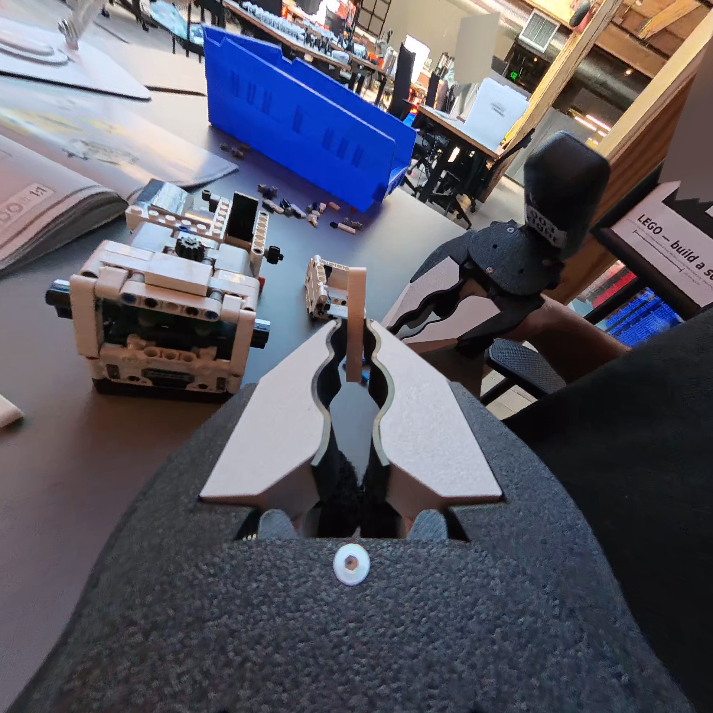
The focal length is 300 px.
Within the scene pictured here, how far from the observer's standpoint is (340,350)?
123mm

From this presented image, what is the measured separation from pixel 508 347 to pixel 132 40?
4733 millimetres

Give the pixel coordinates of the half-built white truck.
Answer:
(162,316)

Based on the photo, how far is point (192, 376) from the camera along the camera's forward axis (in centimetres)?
15.9

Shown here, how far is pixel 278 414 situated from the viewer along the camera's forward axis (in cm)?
8.4

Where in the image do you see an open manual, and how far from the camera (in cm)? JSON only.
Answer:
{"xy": [38, 193], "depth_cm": 19.4}

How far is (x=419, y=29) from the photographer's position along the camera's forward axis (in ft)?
16.096

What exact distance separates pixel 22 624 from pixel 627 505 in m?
0.304

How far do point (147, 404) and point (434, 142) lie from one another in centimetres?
369.3

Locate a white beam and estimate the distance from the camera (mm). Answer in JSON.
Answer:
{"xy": [355, 308], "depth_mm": 137}

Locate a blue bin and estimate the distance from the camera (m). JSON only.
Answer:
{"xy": [308, 127], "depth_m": 0.406}

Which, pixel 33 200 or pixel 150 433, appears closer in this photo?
pixel 150 433

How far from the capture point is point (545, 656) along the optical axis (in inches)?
1.60

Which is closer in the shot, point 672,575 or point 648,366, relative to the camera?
point 672,575

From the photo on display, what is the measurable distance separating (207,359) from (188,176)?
27.0 centimetres

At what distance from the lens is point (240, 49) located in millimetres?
370

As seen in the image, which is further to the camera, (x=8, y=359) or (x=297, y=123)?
(x=297, y=123)

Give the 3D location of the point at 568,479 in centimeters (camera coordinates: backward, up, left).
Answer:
(-23.9, -9.9, -16.9)

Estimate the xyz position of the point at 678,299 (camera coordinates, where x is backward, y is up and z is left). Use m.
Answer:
(-0.472, 0.091, -0.508)

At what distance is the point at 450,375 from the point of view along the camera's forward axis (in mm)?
285

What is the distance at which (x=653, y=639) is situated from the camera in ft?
0.501
